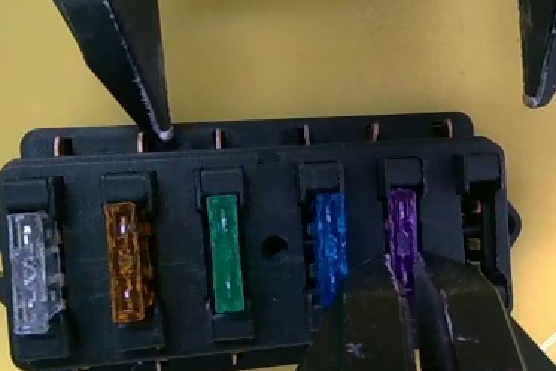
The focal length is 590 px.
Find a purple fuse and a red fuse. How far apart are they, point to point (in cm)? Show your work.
Purple fuse: at (403, 200), depth ≈ 10.4 cm
Red fuse: at (128, 227), depth ≈ 9.6 cm
Gap in the image plane ≈ 4.6 cm
Depth gap = 10.4 - 9.6 = 0.8 cm
Total distance = √(gap in the image plane² + depth gap²) = √(4.6² + 0.8²) = 4.7 cm
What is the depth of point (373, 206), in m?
0.106
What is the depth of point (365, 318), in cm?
7.8
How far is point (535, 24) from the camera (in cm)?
10.8
